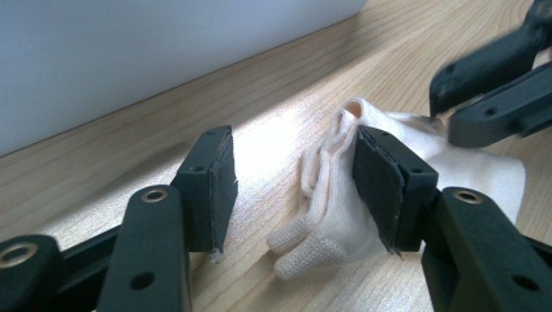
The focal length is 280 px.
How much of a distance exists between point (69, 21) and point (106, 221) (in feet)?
0.205

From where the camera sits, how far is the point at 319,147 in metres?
0.124

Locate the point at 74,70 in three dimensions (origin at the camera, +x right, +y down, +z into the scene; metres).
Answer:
(-0.059, -0.025, 0.082)

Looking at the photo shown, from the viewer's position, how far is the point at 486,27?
23.1 centimetres

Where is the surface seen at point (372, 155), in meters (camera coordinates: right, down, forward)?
(0.030, 0.000, 0.088)

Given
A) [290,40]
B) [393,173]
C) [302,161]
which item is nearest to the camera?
[393,173]

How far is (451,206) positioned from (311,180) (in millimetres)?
57

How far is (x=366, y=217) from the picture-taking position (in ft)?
0.328

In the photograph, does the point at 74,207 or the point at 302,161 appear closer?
the point at 74,207

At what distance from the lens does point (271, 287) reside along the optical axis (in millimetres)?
101

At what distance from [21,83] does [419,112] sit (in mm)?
175

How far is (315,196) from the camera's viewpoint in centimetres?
10.1

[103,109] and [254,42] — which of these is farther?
[254,42]

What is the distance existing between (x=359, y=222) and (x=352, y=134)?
3.3 cm

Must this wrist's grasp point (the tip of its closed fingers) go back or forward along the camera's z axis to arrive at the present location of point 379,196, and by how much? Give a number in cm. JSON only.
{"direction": "back", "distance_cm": 2.8}

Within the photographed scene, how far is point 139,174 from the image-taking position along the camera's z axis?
106 mm

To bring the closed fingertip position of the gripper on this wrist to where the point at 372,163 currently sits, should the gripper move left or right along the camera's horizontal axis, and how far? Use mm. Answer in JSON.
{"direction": "right", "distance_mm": 20}

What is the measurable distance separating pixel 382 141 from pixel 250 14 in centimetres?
7.2

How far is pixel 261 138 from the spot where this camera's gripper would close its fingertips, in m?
0.025

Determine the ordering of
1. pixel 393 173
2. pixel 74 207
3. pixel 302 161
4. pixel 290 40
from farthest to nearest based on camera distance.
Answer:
1. pixel 290 40
2. pixel 302 161
3. pixel 74 207
4. pixel 393 173

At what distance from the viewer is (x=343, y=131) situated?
0.362 ft

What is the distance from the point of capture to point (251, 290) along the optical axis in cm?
9.8

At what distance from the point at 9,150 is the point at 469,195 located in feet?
0.451

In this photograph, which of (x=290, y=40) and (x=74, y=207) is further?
(x=290, y=40)

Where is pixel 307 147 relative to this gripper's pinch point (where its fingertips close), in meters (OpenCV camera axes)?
(0.005, -0.006, 0.020)

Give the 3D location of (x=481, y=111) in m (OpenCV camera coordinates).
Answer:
(0.071, -0.016, 0.097)

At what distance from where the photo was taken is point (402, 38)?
19.3 centimetres
